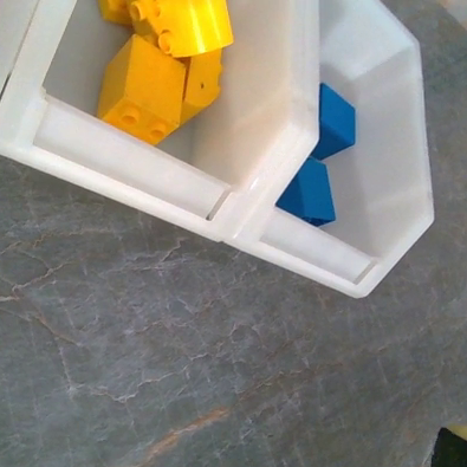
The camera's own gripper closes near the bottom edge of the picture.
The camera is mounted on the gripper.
Please say if the blue lego seen at x=337, y=112 is on the left or right of the tool. right
fingertips to the yellow brick seen at x=143, y=83 under 8.5 cm? No
Am I supposed to move up or down in my camera frame to point at the blue lego seen at x=337, y=112? up
How much does the wrist need to advance for the fingertips to be even with the blue lego seen at x=337, y=112 (centimetres)? 27.4
